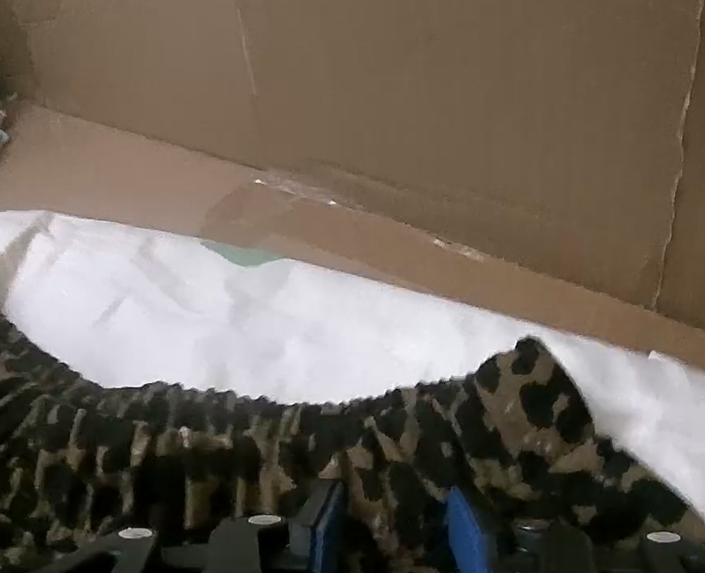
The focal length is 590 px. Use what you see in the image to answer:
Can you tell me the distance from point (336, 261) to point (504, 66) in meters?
0.107

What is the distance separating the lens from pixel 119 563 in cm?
7.5

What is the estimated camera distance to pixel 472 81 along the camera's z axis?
20.3cm

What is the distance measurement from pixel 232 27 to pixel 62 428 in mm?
190

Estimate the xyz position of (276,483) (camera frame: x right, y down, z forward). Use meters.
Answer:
(-0.022, 0.054, 0.160)

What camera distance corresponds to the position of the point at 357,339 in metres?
0.207

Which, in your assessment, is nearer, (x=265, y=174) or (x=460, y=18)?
(x=460, y=18)

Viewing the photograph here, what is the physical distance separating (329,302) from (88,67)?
0.915 feet

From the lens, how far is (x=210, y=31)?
0.892 ft

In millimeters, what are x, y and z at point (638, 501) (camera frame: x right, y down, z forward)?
(77, 57, 140)

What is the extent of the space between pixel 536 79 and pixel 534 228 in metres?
0.064

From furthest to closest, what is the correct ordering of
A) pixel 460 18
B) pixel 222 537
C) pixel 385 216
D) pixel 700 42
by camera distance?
pixel 385 216 → pixel 460 18 → pixel 700 42 → pixel 222 537

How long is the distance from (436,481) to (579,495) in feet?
0.129

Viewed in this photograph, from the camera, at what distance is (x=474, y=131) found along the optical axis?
0.217 metres

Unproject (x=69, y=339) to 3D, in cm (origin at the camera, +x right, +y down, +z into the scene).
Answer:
(-11.7, 1.9, 22.7)

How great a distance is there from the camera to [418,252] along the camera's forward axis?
257 mm

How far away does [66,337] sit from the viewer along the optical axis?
0.750 feet

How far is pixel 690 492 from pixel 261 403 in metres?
0.133

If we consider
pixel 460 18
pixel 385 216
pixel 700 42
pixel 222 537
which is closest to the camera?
pixel 222 537

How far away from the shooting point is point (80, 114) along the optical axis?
0.417 meters

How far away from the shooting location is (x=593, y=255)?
218 millimetres

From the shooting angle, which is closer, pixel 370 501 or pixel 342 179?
pixel 370 501
